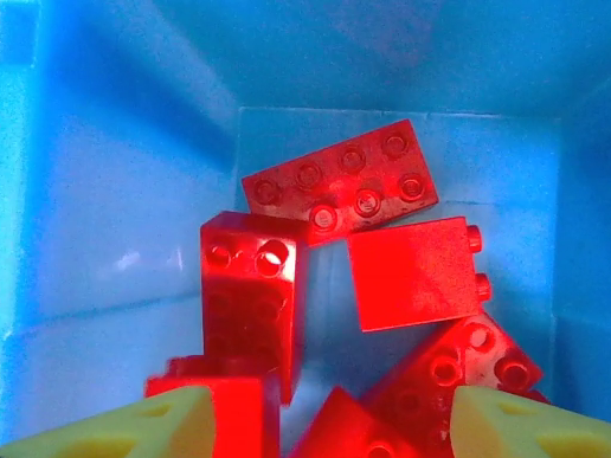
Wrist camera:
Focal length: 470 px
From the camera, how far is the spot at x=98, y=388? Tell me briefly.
The spot at x=98, y=388 appears at a camera distance of 10.4 cm.
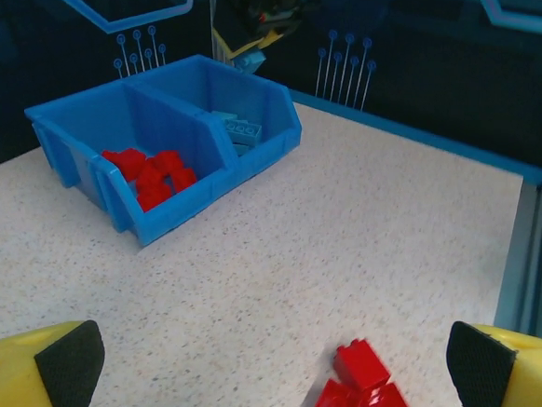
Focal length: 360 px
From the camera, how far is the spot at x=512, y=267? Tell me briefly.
The spot at x=512, y=267 appears at a camera distance of 45.6 cm.
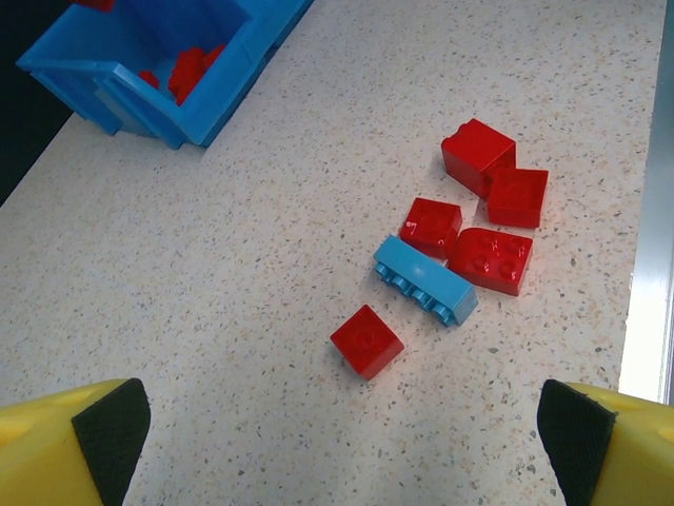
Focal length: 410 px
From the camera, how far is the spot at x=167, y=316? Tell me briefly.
The spot at x=167, y=316 appears at a camera distance of 34.5 cm.
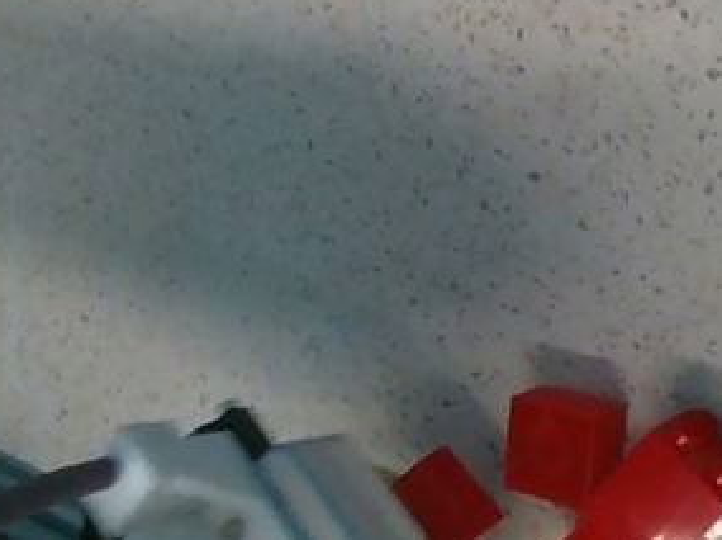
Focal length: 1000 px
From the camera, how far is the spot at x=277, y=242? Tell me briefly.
The spot at x=277, y=242 appears at a camera distance of 41.6 cm.
